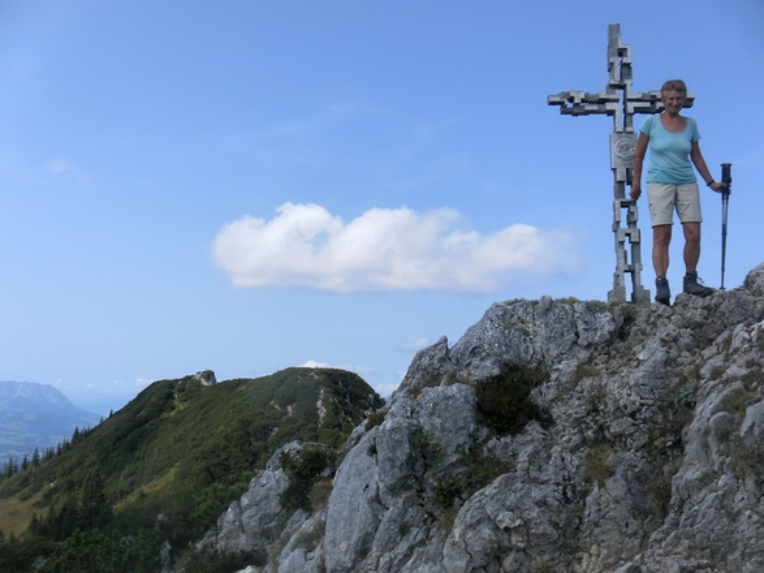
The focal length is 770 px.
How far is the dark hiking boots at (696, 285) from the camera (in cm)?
553.0
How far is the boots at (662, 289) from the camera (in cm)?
553.0
